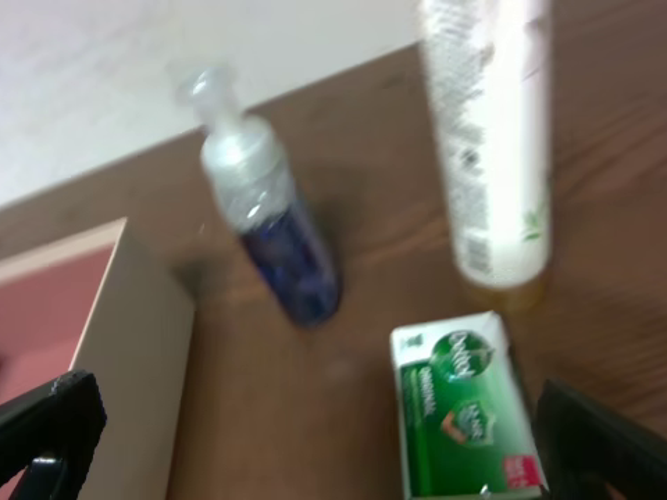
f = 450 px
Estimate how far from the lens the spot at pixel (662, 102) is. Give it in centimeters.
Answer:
34.7 centimeters
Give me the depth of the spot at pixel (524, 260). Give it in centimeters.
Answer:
22.9 centimeters
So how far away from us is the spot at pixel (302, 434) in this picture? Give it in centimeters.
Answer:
24.8 centimeters
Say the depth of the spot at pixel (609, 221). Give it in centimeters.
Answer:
28.4 centimeters
